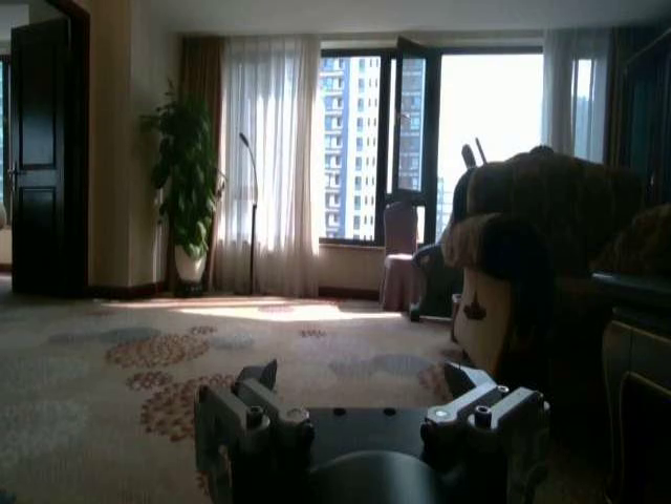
viewer distance to the dark door at column 43, row 158:
10.6 ft.
viewer distance to the point at column 642, row 107:
10.6 ft.
viewer distance to the point at column 386, row 292:
11.2 ft.
viewer distance to the point at column 168, row 153:
10.9 ft.
